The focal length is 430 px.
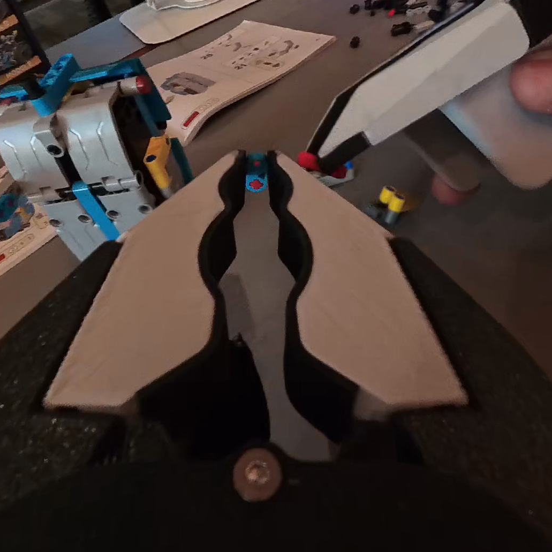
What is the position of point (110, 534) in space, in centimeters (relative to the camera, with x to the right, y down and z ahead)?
(-1.8, 2.7, 5.2)

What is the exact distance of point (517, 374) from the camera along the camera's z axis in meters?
0.073

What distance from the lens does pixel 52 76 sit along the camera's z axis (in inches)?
6.81

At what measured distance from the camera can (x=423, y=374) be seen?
7.2cm

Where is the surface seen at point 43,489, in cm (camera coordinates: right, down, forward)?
(-2.7, 2.4, 5.6)

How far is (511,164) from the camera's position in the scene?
0.131 m

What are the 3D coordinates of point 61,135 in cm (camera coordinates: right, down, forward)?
(-9.1, -6.1, 17.1)

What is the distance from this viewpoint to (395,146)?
27.6 cm

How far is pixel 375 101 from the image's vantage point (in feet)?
0.380

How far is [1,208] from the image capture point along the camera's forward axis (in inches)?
6.88

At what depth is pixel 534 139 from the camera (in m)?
0.132

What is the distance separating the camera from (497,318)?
0.200 metres
